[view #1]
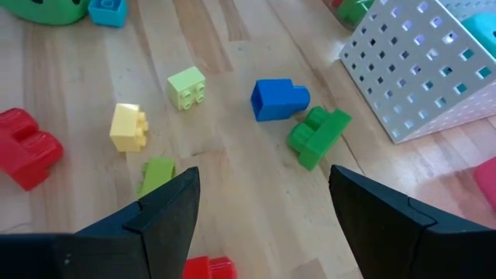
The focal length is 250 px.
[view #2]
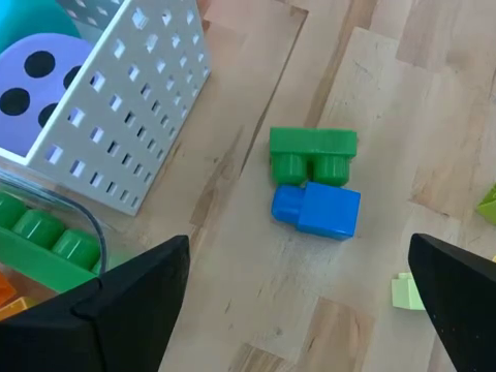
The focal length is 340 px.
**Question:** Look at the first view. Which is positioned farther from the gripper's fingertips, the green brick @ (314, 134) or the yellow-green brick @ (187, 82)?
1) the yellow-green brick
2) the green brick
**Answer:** 1

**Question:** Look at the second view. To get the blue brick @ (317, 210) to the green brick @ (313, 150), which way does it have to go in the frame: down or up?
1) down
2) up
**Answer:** 2

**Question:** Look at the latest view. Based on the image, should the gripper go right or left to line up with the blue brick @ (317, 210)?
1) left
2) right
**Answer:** 2

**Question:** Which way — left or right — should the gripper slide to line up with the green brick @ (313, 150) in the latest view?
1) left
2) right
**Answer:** 2

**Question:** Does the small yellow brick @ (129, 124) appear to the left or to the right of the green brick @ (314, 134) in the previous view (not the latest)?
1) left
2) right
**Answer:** 1

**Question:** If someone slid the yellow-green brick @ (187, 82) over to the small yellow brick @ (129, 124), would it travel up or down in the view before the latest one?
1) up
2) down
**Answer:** 2

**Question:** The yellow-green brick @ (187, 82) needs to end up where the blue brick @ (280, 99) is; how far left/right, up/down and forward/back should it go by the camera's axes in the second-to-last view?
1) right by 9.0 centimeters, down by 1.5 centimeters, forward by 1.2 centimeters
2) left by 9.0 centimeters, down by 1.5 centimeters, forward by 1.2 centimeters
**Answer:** 1

